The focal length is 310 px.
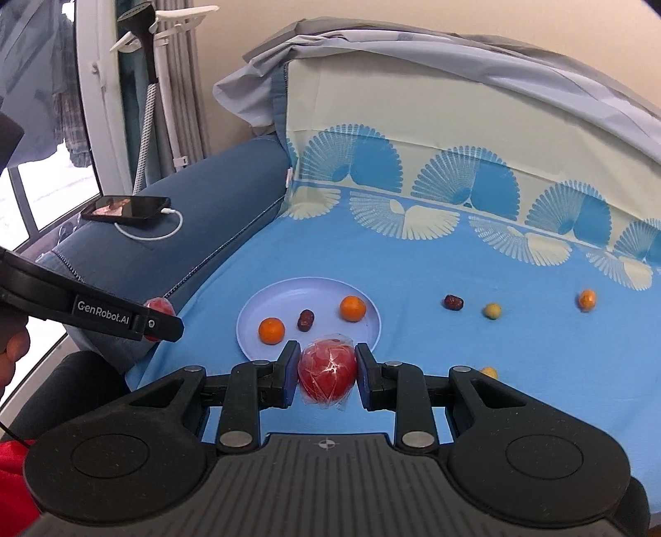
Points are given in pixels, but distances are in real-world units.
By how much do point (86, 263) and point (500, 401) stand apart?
0.454 metres

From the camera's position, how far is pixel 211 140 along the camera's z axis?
1.083 metres

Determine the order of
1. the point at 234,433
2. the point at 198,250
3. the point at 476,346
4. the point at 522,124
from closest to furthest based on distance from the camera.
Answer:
the point at 234,433 → the point at 476,346 → the point at 198,250 → the point at 522,124

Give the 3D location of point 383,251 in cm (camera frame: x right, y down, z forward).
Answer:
(11.0, -5.0, 60.4)

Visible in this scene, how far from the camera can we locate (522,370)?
35.3 centimetres

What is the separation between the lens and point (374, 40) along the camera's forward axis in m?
0.592

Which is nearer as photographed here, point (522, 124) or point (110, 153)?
point (522, 124)

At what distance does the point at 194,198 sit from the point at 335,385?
1.611ft

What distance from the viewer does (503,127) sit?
1.895 ft

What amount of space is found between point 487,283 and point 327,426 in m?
0.380

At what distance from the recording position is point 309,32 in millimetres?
634

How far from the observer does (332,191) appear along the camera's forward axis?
30.42 inches

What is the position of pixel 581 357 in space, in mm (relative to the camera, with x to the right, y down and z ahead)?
(395, 125, 350)

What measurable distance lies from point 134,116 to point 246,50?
43.9 cm

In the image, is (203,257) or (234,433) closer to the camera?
(234,433)

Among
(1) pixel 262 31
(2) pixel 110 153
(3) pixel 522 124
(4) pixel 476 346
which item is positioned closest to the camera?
(4) pixel 476 346

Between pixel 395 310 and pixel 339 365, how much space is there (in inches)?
14.40

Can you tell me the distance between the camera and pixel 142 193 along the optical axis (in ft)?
1.575

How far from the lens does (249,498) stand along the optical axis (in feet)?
0.133

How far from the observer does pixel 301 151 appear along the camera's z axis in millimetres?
750

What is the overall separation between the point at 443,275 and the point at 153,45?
3.128 feet

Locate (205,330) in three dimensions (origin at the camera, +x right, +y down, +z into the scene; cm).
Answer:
(-18.3, 7.9, 43.2)
